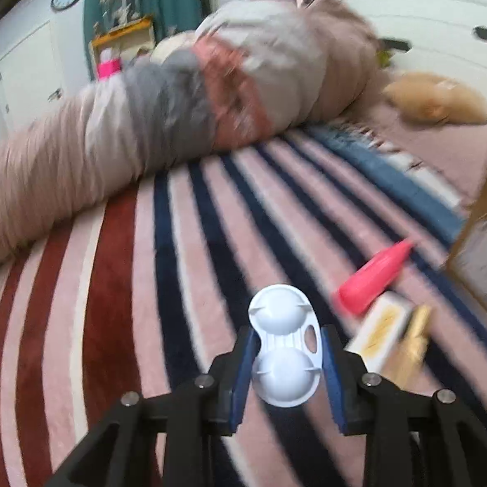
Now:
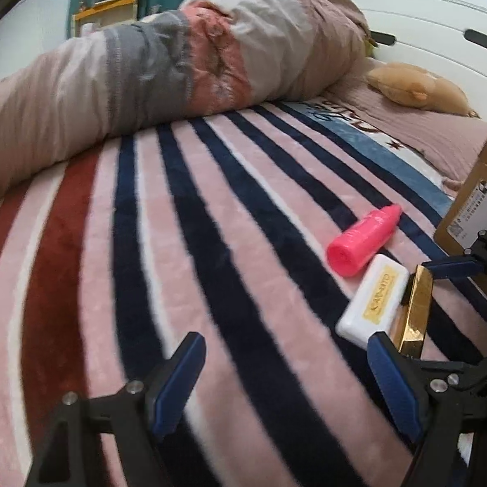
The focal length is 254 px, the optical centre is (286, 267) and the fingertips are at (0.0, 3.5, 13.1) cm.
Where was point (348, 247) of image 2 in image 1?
[356, 289]
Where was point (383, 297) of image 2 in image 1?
[381, 336]
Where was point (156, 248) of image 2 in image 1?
[195, 293]
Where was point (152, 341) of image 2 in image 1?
[196, 371]
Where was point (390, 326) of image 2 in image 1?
[384, 361]
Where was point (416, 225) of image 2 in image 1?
[423, 259]
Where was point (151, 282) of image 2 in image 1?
[192, 324]
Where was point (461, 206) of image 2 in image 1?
[465, 241]
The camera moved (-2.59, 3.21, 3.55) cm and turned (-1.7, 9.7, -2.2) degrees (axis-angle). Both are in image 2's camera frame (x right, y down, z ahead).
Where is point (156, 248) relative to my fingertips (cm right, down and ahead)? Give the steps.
In image 1: (195, 293)
Lens distortion: too large to triangulate
Depth ≈ 19.8 cm
Right of the camera ≈ -11.2 cm
Down from the camera ≈ -1.6 cm
From the fingertips = (right, down, depth) - fingertips = (-11.2, -1.6, 19.8) - (0.0, 3.5, 13.1) = (-11.2, -5.1, 6.7) cm
Between the fingers? no
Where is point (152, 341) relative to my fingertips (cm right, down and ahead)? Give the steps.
In image 1: (196, 371)
Lens distortion: too large to triangulate
Depth ≈ 14.8 cm
Right of the camera ≈ -9.0 cm
Down from the camera ≈ 5.0 cm
From the fingertips = (right, down, depth) - fingertips = (-9.0, 5.0, 14.8) - (0.0, 3.5, 13.1) = (-9.0, 1.5, 1.7) cm
Between the fingers? no
